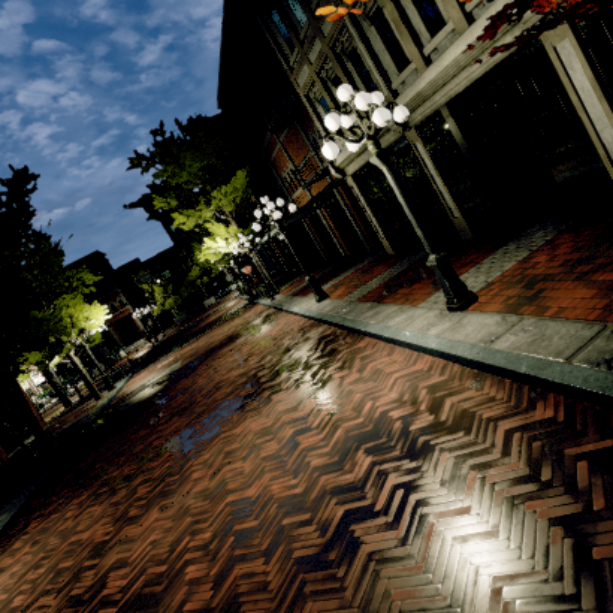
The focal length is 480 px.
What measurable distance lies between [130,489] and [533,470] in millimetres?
7307

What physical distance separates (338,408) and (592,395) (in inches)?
144

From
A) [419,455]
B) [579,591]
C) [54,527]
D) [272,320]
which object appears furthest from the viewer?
[272,320]

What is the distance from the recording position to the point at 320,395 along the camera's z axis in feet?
25.0

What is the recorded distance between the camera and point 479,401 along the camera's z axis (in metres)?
4.70

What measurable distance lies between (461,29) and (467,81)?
92 cm

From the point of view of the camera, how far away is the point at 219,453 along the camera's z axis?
7929mm

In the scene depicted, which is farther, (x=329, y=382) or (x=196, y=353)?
(x=196, y=353)

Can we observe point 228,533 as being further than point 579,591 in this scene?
Yes

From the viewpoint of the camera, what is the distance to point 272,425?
7.66 m

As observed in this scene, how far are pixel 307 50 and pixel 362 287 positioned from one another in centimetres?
698

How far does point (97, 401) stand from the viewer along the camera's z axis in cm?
2473

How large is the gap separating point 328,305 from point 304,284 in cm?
882

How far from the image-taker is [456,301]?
6.84 metres

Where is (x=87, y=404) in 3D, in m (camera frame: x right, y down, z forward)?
(-10.84, 4.73, 26.72)

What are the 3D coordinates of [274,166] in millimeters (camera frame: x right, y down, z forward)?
(-1833, -8216, 27659)

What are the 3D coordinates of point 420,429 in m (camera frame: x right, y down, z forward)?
(1.17, 1.23, 4.90)

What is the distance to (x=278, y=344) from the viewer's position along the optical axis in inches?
524

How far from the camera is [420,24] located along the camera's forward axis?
27.7 ft

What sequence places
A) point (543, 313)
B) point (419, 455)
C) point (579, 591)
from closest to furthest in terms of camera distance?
point (579, 591) → point (419, 455) → point (543, 313)

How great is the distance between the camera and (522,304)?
5856mm

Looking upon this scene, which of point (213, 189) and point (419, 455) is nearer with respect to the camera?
point (419, 455)

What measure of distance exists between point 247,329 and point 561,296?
51.0 feet
